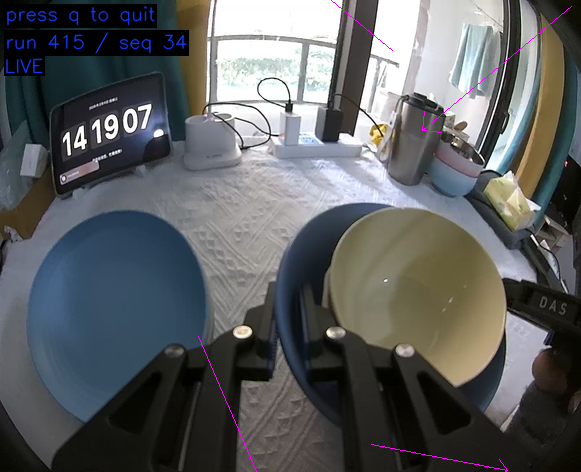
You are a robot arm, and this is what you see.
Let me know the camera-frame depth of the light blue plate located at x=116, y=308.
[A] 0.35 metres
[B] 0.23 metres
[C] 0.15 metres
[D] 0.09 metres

[C] 0.15 metres

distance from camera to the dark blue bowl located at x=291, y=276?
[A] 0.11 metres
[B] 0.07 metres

[A] 0.11 metres

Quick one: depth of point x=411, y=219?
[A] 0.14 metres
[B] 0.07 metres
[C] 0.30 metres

[A] 0.14 metres

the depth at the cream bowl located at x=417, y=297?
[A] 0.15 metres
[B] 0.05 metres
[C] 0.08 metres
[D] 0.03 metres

[A] 0.15 metres

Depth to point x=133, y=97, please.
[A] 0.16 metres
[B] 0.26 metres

[B] 0.26 metres

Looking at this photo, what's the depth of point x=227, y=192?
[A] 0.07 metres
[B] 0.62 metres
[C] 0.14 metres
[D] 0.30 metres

[D] 0.30 metres

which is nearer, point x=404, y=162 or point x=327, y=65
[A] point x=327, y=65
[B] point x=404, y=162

[B] point x=404, y=162

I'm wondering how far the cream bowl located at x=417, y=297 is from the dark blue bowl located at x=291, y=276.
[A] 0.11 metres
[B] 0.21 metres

[A] 0.11 metres

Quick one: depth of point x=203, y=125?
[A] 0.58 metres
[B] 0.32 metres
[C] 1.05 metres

[B] 0.32 metres

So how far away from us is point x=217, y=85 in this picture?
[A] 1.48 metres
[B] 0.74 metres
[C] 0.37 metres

[A] 1.48 metres

